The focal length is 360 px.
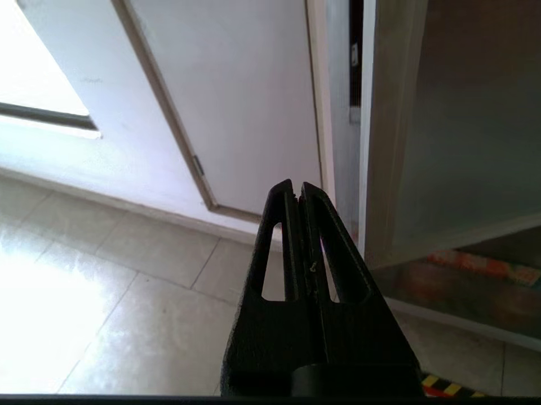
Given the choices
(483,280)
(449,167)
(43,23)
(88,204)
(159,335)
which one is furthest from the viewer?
(88,204)

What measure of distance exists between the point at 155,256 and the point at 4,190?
133.6cm

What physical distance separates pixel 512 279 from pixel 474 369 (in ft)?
1.639

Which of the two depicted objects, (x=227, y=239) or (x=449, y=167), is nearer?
(x=449, y=167)

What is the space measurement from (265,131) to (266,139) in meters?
0.034

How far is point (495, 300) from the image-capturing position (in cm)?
101.4

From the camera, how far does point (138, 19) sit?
1033 millimetres

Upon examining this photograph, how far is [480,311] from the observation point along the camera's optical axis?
3.562 feet

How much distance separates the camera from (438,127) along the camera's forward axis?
312 millimetres

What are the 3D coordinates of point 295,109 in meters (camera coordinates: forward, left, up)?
(1.064, -0.071, 0.270)

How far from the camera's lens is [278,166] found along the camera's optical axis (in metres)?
1.287

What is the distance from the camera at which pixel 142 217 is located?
1.956m

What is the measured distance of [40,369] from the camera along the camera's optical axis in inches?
60.12

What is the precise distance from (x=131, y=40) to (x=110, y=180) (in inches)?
38.23

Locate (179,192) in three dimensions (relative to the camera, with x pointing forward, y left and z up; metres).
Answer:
(1.646, 0.410, 0.049)

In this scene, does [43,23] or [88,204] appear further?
[88,204]

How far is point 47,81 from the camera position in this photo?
155.3 centimetres

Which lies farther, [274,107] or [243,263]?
[243,263]

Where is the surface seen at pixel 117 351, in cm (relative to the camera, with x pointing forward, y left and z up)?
(151.5, 64.0, -62.4)

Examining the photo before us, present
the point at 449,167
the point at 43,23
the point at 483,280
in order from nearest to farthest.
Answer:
1. the point at 449,167
2. the point at 483,280
3. the point at 43,23

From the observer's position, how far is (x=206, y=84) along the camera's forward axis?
1123 millimetres

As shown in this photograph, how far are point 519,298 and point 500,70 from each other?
35.73 inches

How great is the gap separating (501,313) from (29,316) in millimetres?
1933
